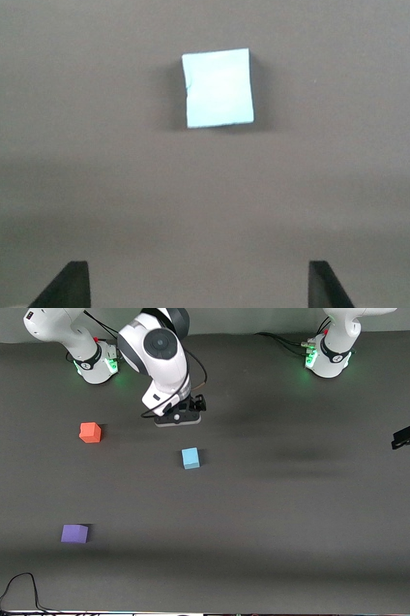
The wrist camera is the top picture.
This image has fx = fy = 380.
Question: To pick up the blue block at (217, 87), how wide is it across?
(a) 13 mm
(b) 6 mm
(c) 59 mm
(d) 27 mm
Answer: (c)

